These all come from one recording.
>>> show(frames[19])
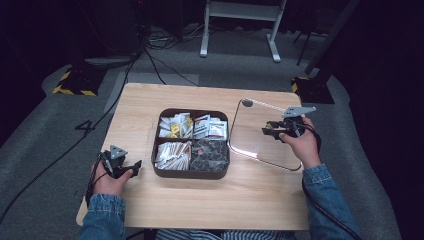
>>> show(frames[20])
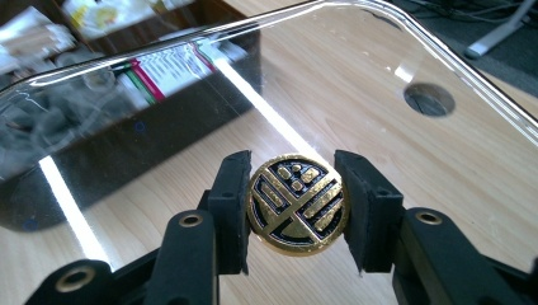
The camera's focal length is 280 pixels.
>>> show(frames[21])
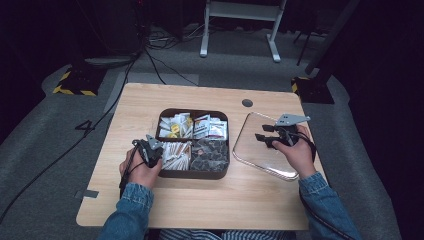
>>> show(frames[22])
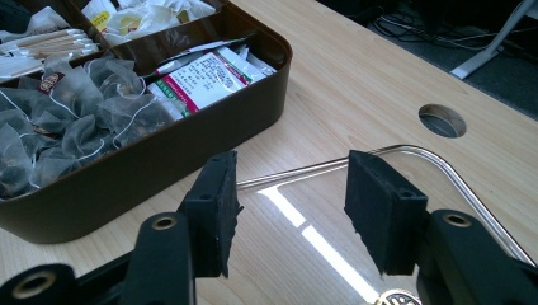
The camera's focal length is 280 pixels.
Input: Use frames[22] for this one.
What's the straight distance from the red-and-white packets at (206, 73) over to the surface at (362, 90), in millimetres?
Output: 180 millimetres.
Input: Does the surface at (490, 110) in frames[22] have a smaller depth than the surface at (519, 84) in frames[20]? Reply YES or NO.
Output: YES.
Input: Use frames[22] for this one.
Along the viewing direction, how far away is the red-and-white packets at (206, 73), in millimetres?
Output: 234 millimetres.
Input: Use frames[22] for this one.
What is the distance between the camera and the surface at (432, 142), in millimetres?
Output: 274 millimetres.
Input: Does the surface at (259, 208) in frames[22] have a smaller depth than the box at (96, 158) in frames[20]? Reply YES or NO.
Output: NO.
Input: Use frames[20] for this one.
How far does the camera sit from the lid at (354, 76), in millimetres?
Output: 301 millimetres.
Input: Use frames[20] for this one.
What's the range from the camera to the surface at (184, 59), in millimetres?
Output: 235 millimetres.
